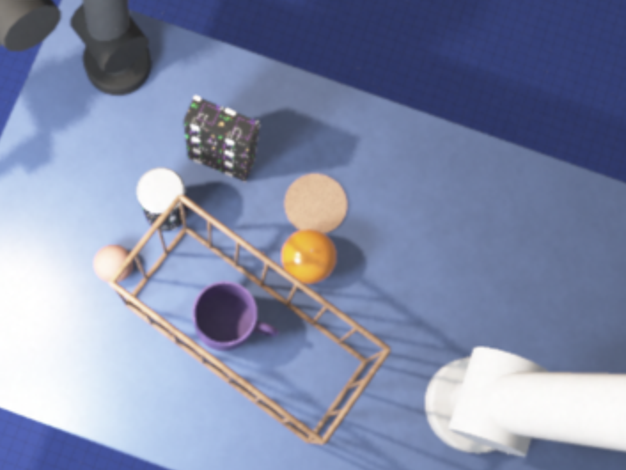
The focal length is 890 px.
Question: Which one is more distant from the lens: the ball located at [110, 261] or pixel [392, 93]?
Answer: pixel [392, 93]

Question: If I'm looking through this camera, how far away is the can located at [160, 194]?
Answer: 1.22 m

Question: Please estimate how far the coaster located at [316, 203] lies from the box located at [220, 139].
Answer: 0.22 m

